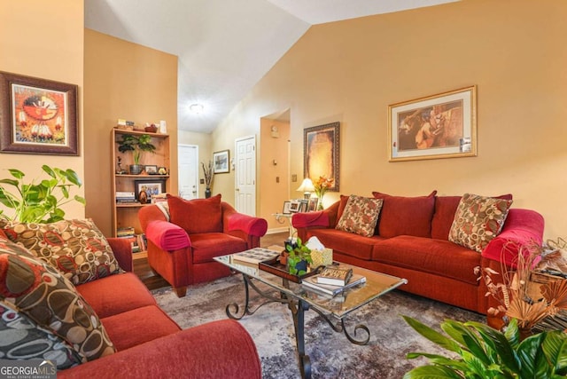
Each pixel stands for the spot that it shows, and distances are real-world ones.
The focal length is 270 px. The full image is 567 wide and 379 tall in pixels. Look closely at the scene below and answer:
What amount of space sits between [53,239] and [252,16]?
358cm

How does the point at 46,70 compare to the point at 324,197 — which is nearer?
the point at 46,70

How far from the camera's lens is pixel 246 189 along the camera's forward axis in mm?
5734

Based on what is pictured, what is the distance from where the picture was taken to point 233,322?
82cm

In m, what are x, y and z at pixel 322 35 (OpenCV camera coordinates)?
(0.59, -2.36, 4.18)

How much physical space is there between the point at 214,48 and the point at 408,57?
276 centimetres

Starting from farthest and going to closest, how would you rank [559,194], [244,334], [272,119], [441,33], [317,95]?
[272,119]
[317,95]
[441,33]
[559,194]
[244,334]

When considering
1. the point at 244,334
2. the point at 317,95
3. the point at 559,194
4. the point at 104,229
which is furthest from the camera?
the point at 317,95

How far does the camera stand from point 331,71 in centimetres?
408

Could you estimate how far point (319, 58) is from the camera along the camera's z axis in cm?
425

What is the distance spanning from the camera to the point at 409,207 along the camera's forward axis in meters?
2.83

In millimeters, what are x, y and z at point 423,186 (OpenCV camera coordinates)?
(1624, -31, 3178)

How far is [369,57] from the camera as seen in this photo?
3594 millimetres

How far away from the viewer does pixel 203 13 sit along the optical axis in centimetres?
354

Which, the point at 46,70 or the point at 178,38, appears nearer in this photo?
the point at 46,70

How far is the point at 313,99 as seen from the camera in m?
4.40

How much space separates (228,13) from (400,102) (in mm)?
2535

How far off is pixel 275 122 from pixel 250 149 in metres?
0.76

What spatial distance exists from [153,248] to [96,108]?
2151mm

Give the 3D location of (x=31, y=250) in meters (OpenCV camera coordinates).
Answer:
(-1.31, 0.32, 1.42)

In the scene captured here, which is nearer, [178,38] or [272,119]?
[178,38]

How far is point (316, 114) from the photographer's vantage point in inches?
171

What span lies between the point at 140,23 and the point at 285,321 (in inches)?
153
